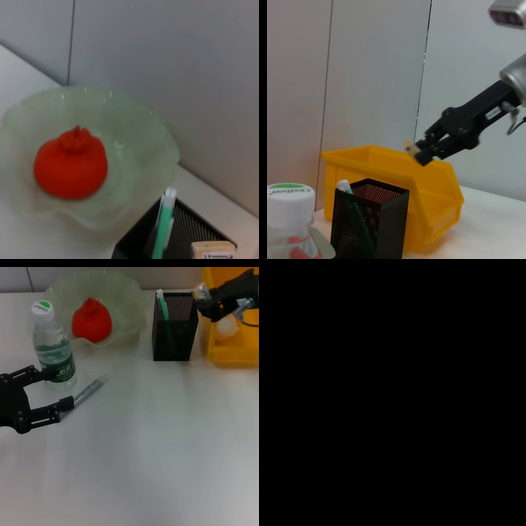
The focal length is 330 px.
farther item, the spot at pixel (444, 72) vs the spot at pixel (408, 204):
The spot at pixel (444, 72).
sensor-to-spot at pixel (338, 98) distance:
61.3 centimetres.
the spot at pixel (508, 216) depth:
68.5 centimetres.
